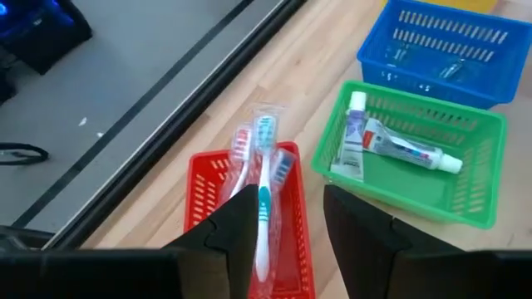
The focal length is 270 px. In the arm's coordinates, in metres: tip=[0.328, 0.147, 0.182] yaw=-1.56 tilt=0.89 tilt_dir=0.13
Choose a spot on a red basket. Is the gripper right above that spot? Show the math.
Red basket: at (292, 241)
Where the gripper would land: (306, 256)
Error right in the image: about -0.015 m
Error up in the image: about 0.022 m
Image right, in the arm's axes = (cos(yaw), sin(yaw)) = (cos(-1.56), sin(-1.56)) = (0.011, -1.000)
Image up, in the arm's axes = (-sin(yaw), cos(yaw)) = (1.000, 0.011)
Move = error right * image right + error up * image up = -0.015 * (0.011, -1.000) + 0.022 * (1.000, 0.011) = (0.022, 0.015) m
Goal = tip + move = (0.328, 0.147) + (0.022, 0.015) = (0.350, 0.162) m
Length of the move = sqrt(0.022^2 + 0.015^2) = 0.027 m
Lined up (within 0.02 m)? 0.027 >= 0.02, so no
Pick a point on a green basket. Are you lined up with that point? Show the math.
Green basket: at (416, 166)
Where the gripper would land: (306, 256)
Error right in the image: about 0.124 m
Error up in the image: about 0.095 m
Image right, in the arm's axes = (cos(yaw), sin(yaw)) = (cos(-1.56), sin(-1.56)) = (0.011, -1.000)
Image up, in the arm's axes = (-sin(yaw), cos(yaw)) = (1.000, 0.011)
Move = error right * image right + error up * image up = 0.124 * (0.011, -1.000) + 0.095 * (1.000, 0.011) = (0.096, -0.123) m
Goal = tip + move = (0.328, 0.147) + (0.096, -0.123) = (0.424, 0.024) m
Length of the move = sqrt(0.096^2 + (-0.123)^2) = 0.156 m
Lined up (within 0.02 m)? 0.156 >= 0.02, so no
